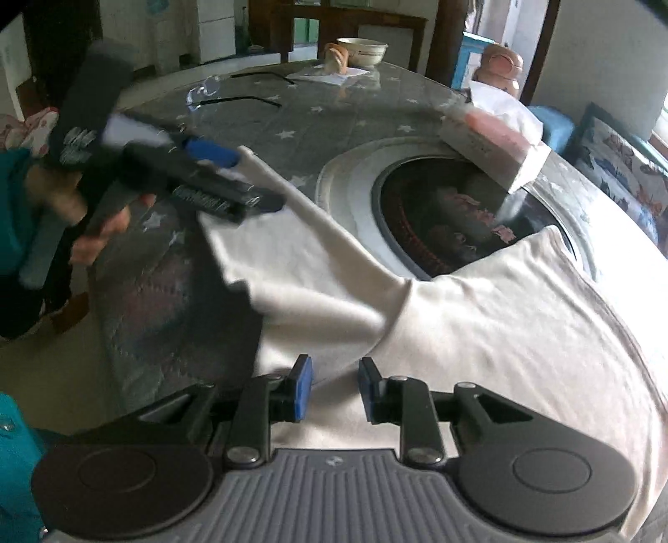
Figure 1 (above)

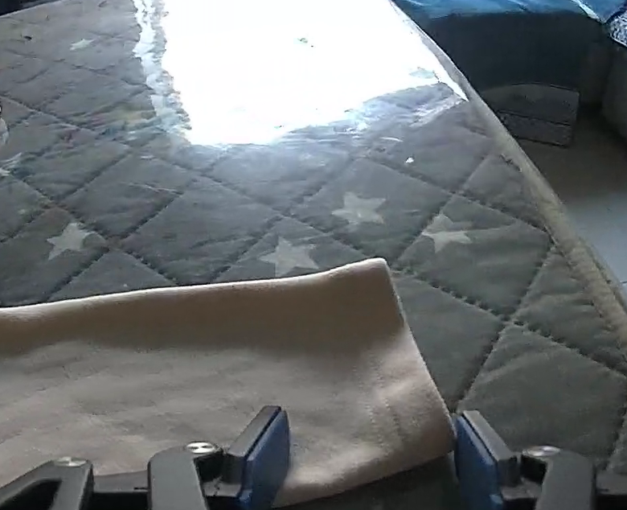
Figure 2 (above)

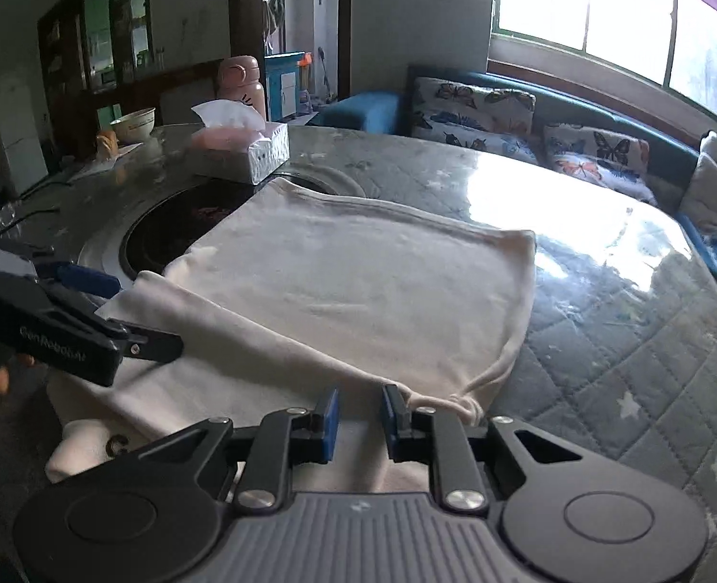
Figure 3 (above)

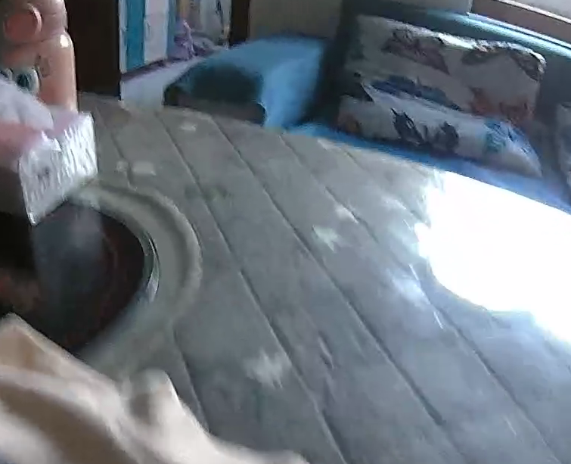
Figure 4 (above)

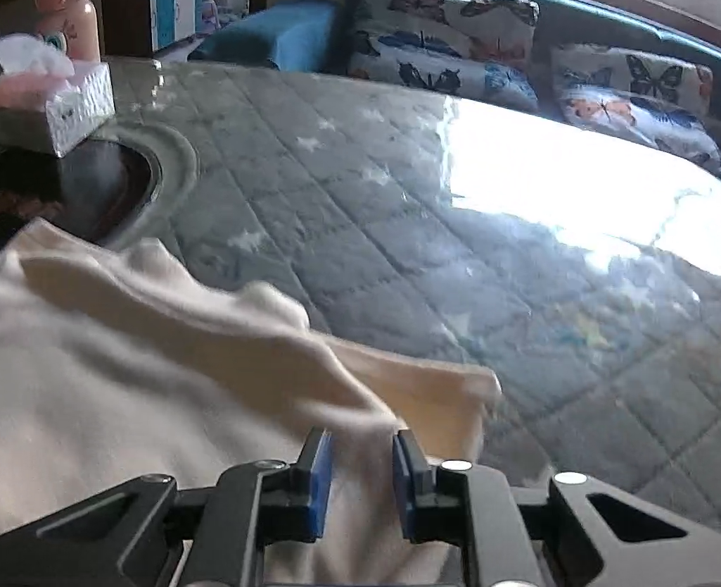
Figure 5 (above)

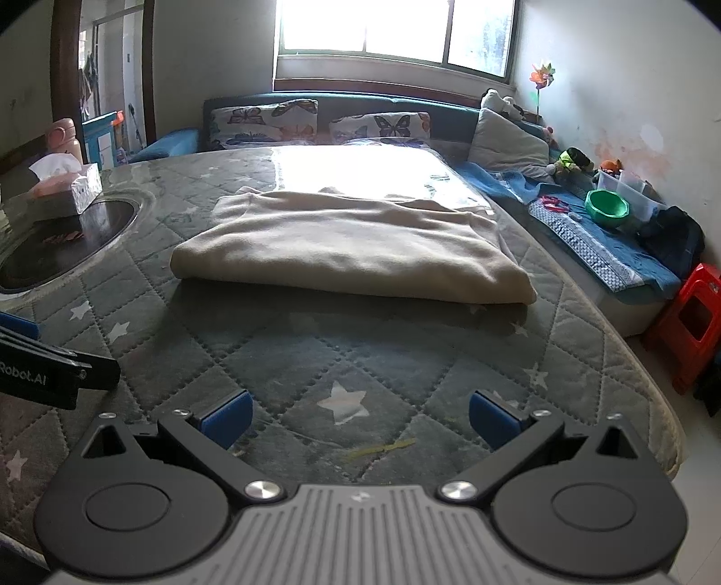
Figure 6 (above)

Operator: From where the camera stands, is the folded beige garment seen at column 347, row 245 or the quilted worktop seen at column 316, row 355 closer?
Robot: The quilted worktop, I think.
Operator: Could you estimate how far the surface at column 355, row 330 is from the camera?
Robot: Looks like 20.4 cm.
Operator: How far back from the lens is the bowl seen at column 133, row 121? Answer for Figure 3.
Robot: Close to 60.9 cm.
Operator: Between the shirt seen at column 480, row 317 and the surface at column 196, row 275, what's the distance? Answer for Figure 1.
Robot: Best guess: 20.6 cm.
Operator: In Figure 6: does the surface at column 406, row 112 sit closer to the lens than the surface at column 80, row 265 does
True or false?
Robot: False
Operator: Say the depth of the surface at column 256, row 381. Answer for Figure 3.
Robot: 17.4 cm.
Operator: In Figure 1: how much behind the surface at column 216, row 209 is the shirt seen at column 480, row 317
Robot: About 3.4 cm.
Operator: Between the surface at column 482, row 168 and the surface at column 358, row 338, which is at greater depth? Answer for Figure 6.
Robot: The surface at column 482, row 168.
